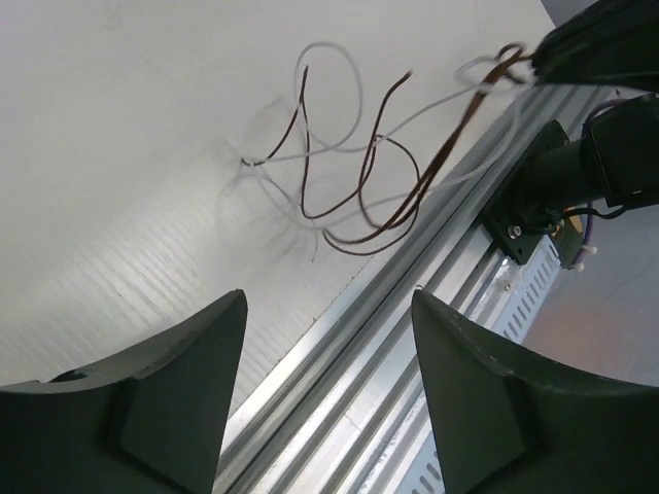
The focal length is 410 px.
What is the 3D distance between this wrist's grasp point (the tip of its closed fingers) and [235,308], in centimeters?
3.4

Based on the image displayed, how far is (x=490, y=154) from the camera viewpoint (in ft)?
1.37

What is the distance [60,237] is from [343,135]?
0.21 metres

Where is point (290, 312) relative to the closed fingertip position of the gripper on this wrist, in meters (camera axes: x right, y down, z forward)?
(-0.026, 0.022, 0.121)

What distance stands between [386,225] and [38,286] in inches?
9.14

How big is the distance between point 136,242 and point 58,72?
0.341 feet

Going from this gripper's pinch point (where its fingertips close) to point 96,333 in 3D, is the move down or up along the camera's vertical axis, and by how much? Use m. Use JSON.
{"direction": "down", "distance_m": 0.025}

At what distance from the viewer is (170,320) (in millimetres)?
231

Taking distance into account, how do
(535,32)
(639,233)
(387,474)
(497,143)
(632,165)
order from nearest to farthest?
(387,474)
(632,165)
(497,143)
(535,32)
(639,233)

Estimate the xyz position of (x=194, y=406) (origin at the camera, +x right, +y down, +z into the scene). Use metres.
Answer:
(-0.033, 0.036, 0.095)

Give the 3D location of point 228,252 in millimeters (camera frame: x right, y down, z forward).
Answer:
(-66, -1, 255)

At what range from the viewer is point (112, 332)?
0.21 meters

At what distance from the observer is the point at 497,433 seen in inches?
2.87

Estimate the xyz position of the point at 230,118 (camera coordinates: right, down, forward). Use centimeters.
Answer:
(-6.9, -9.1, 27.2)

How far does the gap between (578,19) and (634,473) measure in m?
0.13

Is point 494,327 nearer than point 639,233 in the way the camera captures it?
Yes

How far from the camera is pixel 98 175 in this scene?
0.738 feet

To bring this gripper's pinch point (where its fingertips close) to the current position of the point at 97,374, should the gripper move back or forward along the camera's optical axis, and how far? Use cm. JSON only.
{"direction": "back", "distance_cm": 7.5}

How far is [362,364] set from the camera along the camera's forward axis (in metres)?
0.29

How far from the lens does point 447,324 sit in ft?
0.35

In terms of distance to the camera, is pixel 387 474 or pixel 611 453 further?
pixel 387 474

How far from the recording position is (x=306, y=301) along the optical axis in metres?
0.28

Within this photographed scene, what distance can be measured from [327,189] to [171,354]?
0.23 metres

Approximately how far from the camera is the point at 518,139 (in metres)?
0.45

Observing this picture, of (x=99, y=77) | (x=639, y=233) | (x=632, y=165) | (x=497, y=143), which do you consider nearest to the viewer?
(x=99, y=77)

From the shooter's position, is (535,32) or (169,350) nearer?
(169,350)

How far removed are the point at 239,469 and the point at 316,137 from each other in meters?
0.23
